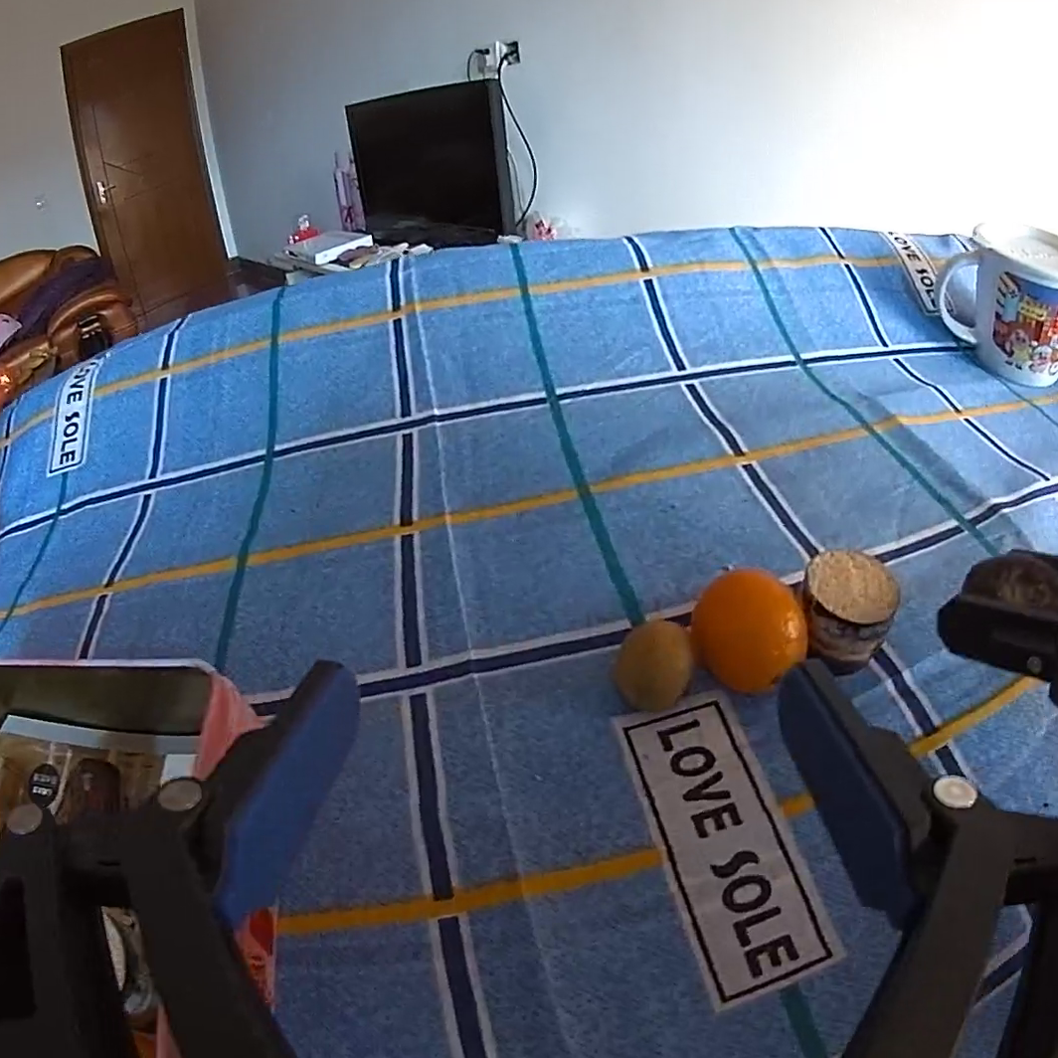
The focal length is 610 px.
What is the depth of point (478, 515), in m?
0.26
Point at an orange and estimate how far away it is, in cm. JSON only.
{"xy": [752, 634], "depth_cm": 17.1}
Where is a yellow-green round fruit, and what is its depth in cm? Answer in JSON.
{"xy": [652, 670], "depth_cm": 17.3}
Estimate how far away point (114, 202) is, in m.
2.77
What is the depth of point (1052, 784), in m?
0.14
